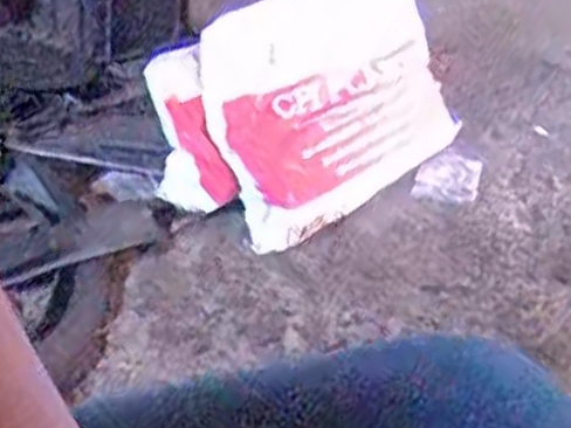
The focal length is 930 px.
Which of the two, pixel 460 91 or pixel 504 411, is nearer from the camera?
pixel 504 411

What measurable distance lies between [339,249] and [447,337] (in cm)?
20.3

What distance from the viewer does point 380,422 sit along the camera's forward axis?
40.58 inches

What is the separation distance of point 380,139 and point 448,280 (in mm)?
232

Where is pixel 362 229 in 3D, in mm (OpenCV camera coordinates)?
(103, 21, 1243)

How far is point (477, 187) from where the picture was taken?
1443 mm

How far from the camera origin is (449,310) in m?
1.16

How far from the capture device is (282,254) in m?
1.23

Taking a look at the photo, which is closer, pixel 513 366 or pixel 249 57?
pixel 513 366

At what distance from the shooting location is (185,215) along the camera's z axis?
129.0 cm

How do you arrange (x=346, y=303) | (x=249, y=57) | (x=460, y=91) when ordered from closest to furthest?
(x=346, y=303)
(x=249, y=57)
(x=460, y=91)

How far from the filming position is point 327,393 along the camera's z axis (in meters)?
1.05

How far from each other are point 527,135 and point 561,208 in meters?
0.21

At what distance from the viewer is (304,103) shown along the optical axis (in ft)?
4.16

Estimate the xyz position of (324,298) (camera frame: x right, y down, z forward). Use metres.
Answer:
(0.050, 0.108, 1.173)

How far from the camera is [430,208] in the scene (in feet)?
4.41

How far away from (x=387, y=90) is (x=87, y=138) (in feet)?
1.58

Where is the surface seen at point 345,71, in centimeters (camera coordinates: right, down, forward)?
(8.8, -20.8, 136.4)

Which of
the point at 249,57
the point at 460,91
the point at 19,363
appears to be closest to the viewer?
the point at 19,363

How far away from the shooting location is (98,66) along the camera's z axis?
1.58 metres

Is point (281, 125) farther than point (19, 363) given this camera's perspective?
Yes

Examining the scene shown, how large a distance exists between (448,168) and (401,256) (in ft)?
0.88

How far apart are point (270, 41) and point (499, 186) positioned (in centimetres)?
42.3
